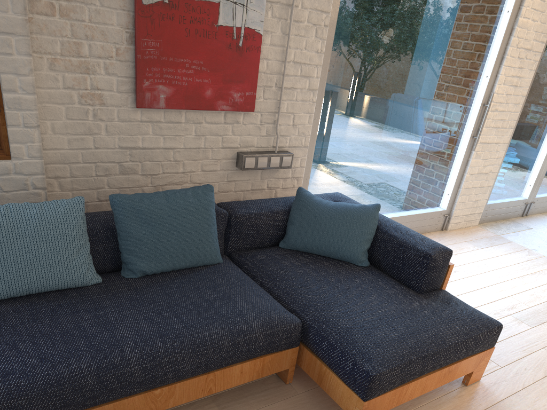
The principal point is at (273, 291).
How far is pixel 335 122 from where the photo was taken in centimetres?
345

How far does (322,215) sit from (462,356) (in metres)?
1.12

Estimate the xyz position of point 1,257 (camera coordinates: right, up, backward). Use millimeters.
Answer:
(-1119, 141, -1918)

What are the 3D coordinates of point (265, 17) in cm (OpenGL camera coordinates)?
(-4, 158, -268)

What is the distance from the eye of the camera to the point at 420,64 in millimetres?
3646

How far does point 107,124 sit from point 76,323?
1175mm

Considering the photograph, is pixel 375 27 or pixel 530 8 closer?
pixel 375 27

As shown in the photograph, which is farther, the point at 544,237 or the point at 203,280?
the point at 544,237

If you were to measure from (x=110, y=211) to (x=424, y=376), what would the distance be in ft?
5.79

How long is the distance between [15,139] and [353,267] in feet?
6.05

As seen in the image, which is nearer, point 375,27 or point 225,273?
point 225,273

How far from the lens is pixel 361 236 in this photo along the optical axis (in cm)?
276

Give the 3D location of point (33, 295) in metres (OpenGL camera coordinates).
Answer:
(-1.05, -0.02, -2.05)

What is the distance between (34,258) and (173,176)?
1.10 meters

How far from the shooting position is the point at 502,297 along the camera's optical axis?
364cm

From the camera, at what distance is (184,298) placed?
218 cm

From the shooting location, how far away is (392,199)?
424 cm

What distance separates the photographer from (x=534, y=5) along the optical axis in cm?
391

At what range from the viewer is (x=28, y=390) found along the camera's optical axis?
5.27 feet

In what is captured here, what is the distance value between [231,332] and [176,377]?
309 millimetres

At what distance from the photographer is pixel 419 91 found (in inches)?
148

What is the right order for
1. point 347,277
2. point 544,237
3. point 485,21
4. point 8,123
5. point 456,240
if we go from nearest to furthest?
point 8,123 < point 347,277 < point 485,21 < point 456,240 < point 544,237

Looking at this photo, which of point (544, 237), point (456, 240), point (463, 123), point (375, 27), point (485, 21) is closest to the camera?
point (375, 27)
